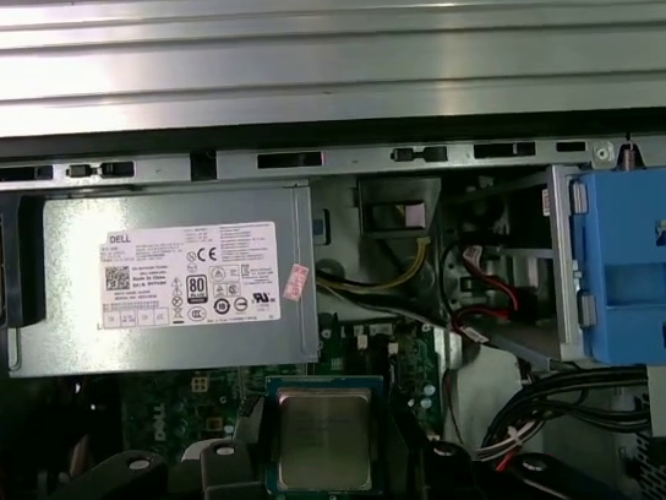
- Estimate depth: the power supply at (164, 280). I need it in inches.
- 8.2 in, roughly.
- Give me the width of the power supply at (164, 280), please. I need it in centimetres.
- It's about 7.6 cm across.
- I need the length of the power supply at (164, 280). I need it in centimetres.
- I'd put the power supply at (164, 280) at 10.7 cm.
